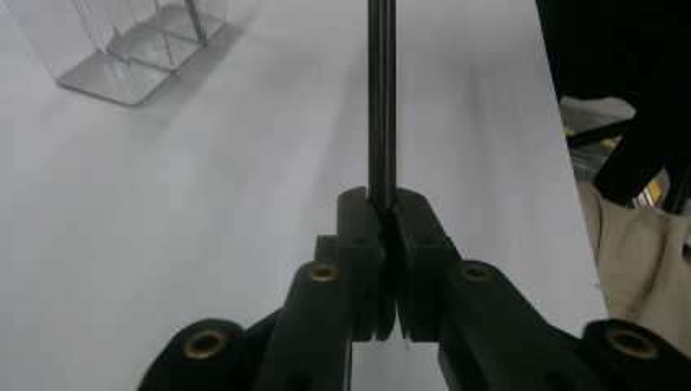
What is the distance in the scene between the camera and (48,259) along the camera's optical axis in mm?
157

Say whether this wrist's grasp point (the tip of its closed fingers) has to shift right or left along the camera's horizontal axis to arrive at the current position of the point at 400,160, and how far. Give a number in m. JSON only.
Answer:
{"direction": "right", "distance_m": 0.026}

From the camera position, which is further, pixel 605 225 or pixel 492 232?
pixel 605 225

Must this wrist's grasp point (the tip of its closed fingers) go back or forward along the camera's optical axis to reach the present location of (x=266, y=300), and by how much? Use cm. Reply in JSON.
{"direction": "forward", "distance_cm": 4.9}

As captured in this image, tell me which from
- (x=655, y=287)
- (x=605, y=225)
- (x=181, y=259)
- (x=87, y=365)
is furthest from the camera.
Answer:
(x=605, y=225)

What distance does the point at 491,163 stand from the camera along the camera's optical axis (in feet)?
0.81

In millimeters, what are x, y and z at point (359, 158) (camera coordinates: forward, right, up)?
(227, 8, 24)

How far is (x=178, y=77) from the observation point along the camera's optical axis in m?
0.25

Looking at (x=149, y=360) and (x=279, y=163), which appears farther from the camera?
(x=279, y=163)

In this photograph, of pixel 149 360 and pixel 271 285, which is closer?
pixel 149 360

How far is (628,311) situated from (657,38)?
262mm

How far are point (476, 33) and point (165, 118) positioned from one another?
1.024 ft

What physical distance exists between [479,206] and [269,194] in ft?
0.42

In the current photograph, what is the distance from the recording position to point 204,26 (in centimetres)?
26.2

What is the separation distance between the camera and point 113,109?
21.8 centimetres

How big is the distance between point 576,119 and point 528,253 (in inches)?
59.32

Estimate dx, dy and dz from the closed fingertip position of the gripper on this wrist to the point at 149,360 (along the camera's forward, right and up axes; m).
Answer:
(0.027, -0.088, -0.058)

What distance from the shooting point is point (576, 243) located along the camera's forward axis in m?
0.21

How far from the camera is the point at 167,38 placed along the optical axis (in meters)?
0.23

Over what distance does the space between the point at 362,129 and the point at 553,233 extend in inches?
5.43

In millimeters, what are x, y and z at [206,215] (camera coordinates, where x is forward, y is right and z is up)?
(184, -73, -10)

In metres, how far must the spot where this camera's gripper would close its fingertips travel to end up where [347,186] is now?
0.10

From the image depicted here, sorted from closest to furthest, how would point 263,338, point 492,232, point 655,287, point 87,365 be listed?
point 263,338, point 87,365, point 492,232, point 655,287

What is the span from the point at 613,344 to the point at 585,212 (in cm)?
33.0

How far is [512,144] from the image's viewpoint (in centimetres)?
26.3

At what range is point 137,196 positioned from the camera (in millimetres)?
184

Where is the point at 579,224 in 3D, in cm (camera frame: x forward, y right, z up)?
(22.5, 14.9, -1.8)
